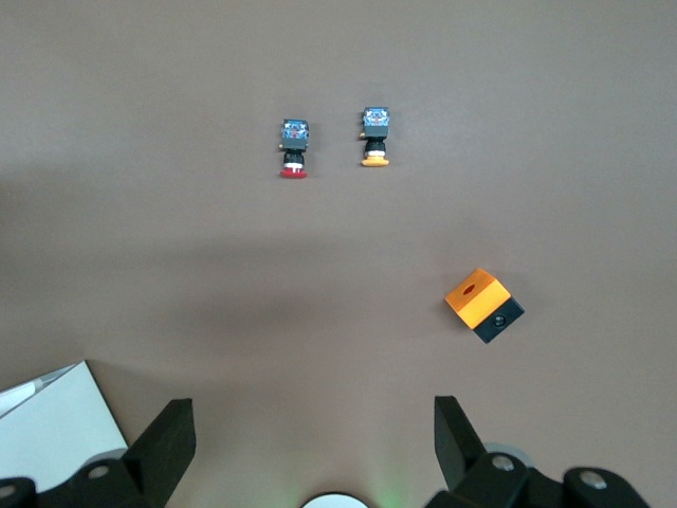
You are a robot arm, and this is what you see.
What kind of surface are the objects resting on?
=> A plain greyish-beige surface
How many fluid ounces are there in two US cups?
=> Two US cups hold 16 US fluid ounces.
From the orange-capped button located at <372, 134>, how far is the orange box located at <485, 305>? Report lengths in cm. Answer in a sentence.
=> Going straight from the orange-capped button located at <372, 134> to the orange box located at <485, 305> covers 28.2cm.
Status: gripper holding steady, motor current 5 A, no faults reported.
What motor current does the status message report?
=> 5 A
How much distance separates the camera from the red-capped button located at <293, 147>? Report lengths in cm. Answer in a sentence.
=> Relative to the camera, the red-capped button located at <293, 147> sits at a depth of 57.0cm.
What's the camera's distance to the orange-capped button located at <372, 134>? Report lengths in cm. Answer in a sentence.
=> The orange-capped button located at <372, 134> appears at a camera distance of 56.8cm.
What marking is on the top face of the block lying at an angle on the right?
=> A dark oval hole or spot
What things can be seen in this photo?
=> Two small parts with coloured caps, an orange and black block, a white angular object, a white rounded object at the bottom edge, and black gripper fingers.
